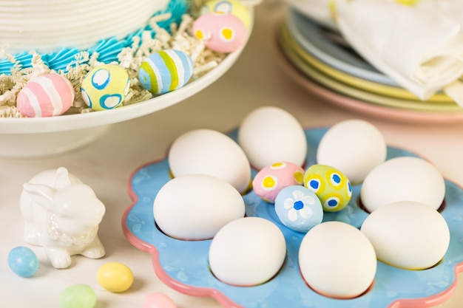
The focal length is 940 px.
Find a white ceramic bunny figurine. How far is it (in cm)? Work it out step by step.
Location: (61, 216)
Edges: (39, 173), (89, 257)
Apparent size = sqrt((89 - 39)^2 + (257 - 173)^2) = 98 px
Real size: about 6.0 cm
Depth = focal length * real size / apparent size = 940 * 6.0 / 98 = 57.6 cm
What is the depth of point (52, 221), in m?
0.576
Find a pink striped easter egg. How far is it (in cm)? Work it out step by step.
Location: (46, 96)
Edges: (16, 105), (73, 88)
Apparent size = sqrt((73 - 16)^2 + (105 - 88)^2) = 59 px
Real size: about 3.7 cm
Depth = focal length * real size / apparent size = 940 * 3.7 / 59 = 58.9 cm
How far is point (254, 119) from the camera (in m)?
0.679
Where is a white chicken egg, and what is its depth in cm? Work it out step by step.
Location: (196, 206)
Edges: (153, 212), (243, 200)
Apparent size = sqrt((243 - 153)^2 + (212 - 200)^2) = 91 px
Real size: about 5.7 cm
Depth = focal length * real size / apparent size = 940 * 5.7 / 91 = 58.9 cm
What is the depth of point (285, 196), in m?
0.598
